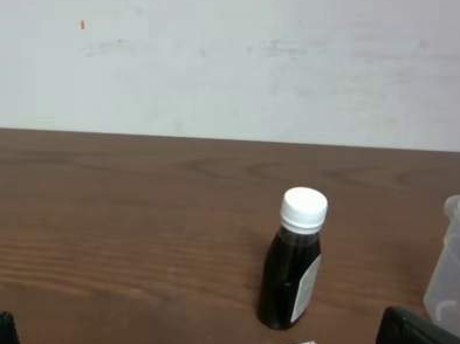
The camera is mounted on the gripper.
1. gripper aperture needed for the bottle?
3.8 cm
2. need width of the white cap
2.9 cm
